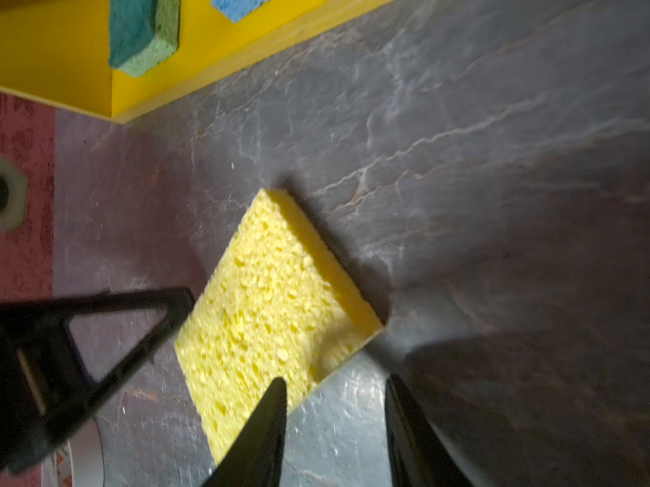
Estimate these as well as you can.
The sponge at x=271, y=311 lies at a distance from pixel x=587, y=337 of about 103 mm.
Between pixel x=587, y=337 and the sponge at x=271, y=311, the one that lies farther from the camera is the sponge at x=271, y=311.
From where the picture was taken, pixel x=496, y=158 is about 81 mm away.
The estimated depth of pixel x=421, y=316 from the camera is 96 mm.
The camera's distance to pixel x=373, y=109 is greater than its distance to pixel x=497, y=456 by 23 mm.
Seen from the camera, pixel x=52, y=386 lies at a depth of 129 mm.
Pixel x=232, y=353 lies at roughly 135 mm from the camera.
